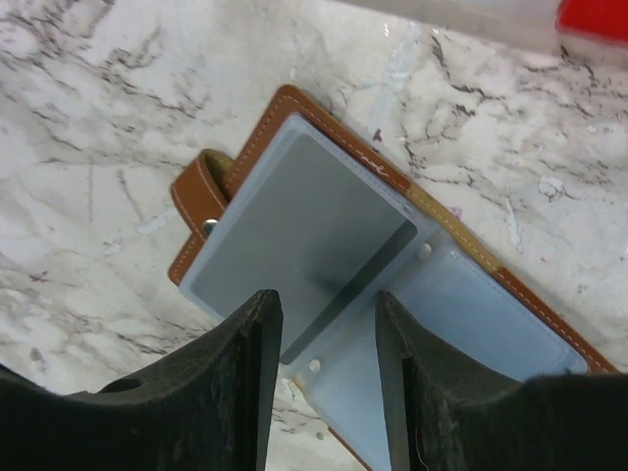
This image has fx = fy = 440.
From this vantage point, how far off is the card holder located at (328,231) in centimeters? Roughly is fine.
Roughly 16 cm.
